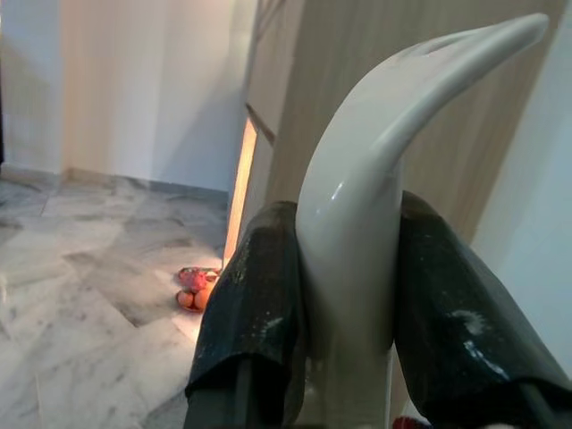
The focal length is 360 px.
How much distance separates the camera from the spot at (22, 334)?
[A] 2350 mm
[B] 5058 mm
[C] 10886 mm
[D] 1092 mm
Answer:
D
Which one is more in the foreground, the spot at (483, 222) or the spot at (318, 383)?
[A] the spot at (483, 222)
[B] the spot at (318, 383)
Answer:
B
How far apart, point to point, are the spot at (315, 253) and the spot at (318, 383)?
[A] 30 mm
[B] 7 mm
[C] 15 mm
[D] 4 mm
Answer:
A
